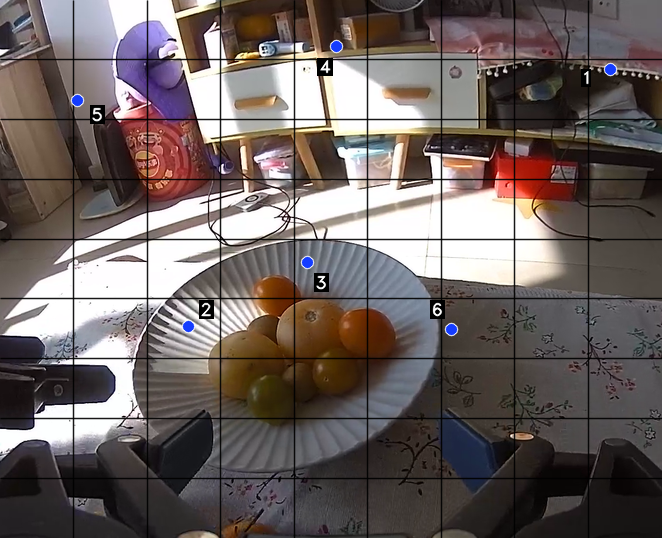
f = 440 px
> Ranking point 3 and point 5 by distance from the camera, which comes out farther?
point 5
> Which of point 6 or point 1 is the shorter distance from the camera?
point 6
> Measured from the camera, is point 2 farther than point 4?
no
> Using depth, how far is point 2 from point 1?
1.075 m
